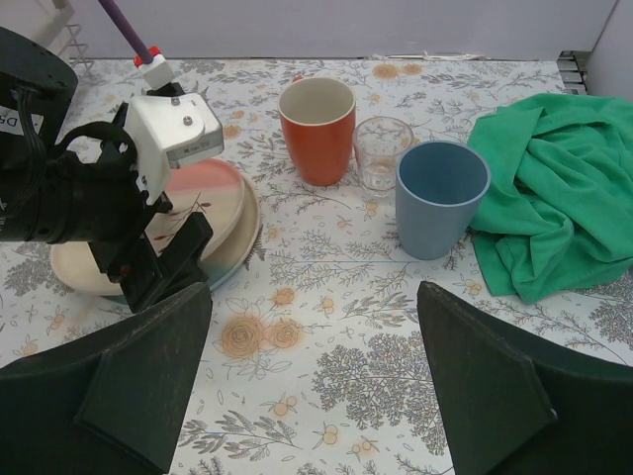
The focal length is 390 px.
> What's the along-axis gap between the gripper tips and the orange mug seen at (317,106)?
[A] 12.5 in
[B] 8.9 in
A
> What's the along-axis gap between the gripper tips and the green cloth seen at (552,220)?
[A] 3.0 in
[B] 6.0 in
B
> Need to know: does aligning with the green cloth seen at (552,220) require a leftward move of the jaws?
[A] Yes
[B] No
B
